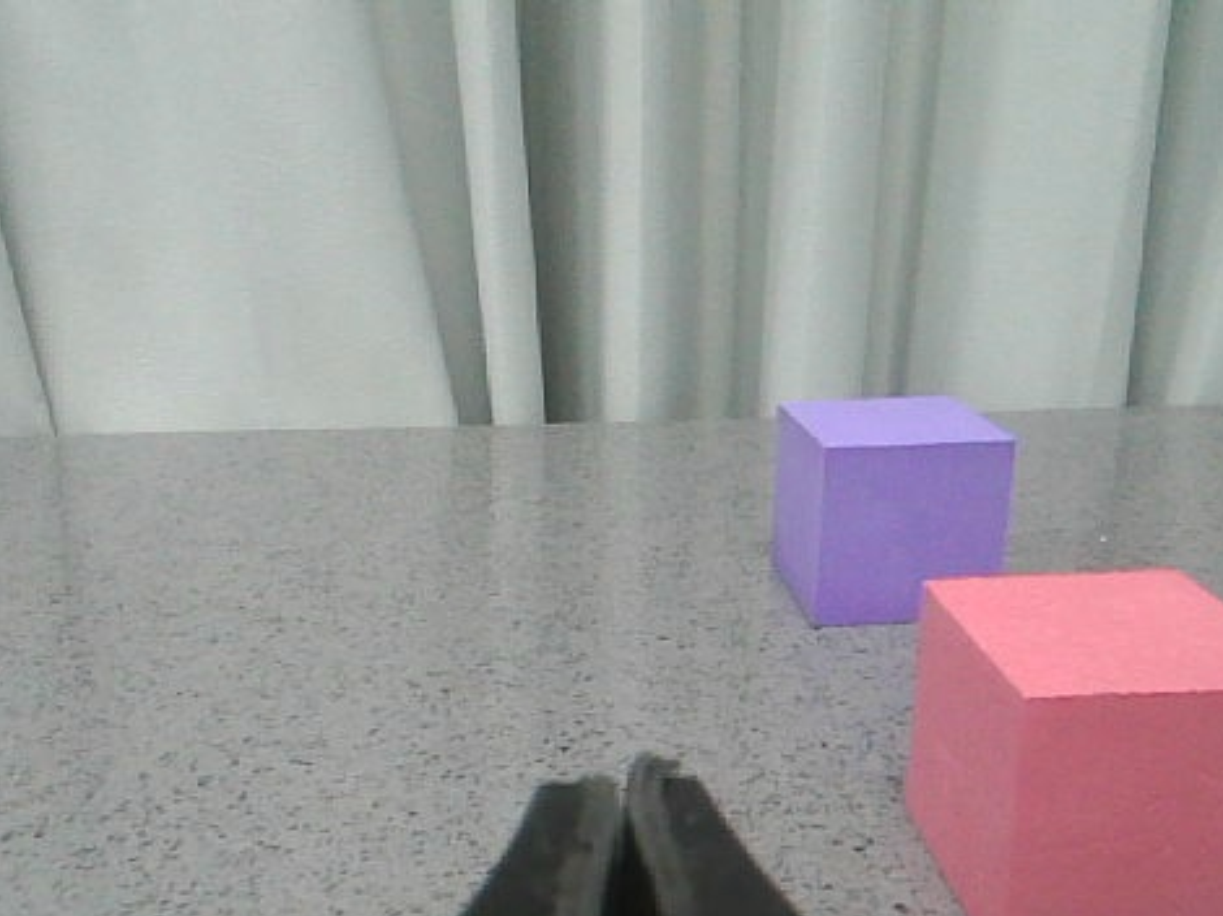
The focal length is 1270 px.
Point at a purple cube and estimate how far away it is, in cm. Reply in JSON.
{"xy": [893, 500], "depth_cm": 39.3}
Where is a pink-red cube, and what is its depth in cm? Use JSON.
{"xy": [1112, 763], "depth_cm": 23.8}
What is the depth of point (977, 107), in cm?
64.5
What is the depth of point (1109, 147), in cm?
63.0
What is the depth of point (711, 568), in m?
0.46
